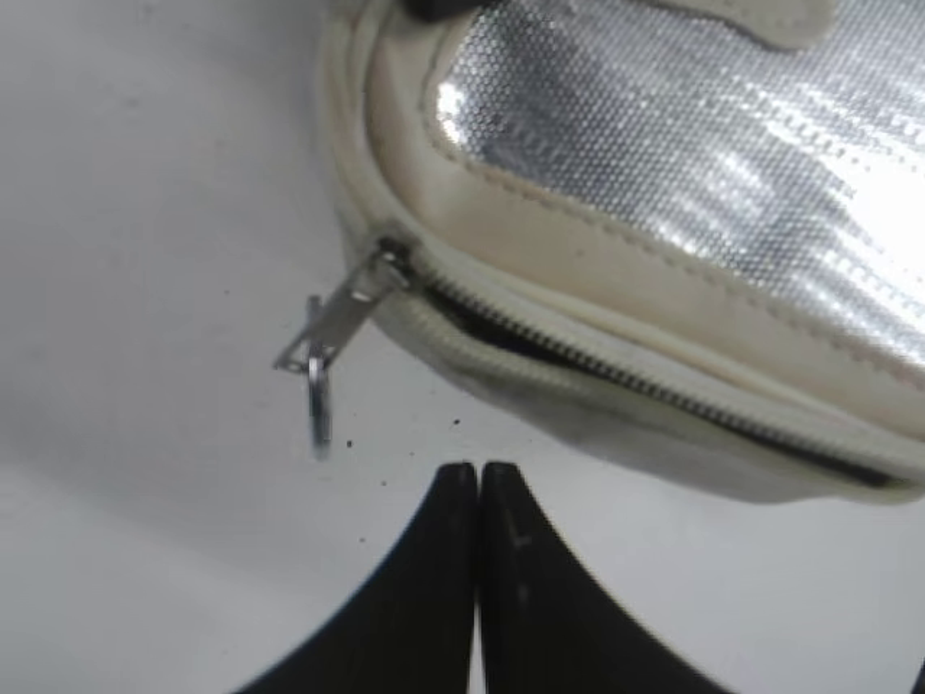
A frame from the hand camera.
(1) What's the fingertip-to-target distance if the target is the zipper at (390, 268), in centimeters? Tell me briefly.
Solution: Roughly 4.7 centimeters.
(2) Check the distance from my fingertips to the bag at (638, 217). Measure in centimeters. Tell me briefly.
Solution: 5.8 centimeters.
